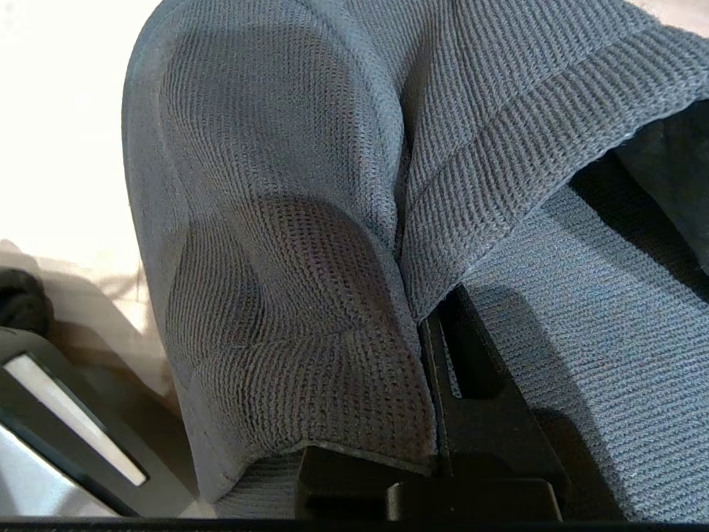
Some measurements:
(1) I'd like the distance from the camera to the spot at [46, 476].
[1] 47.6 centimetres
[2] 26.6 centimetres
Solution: 2
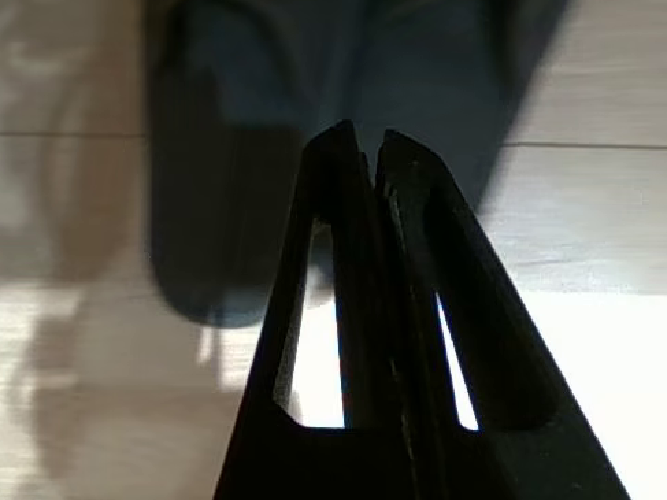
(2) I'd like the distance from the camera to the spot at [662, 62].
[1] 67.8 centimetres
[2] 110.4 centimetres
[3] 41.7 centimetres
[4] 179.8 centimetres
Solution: 3
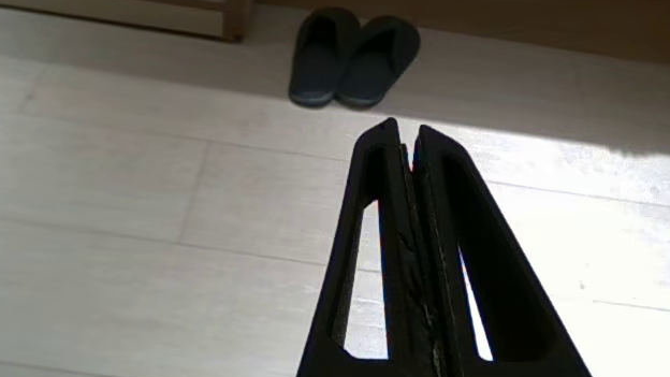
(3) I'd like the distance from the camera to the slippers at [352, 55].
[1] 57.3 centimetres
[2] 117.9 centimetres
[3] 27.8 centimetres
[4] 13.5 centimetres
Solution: 2
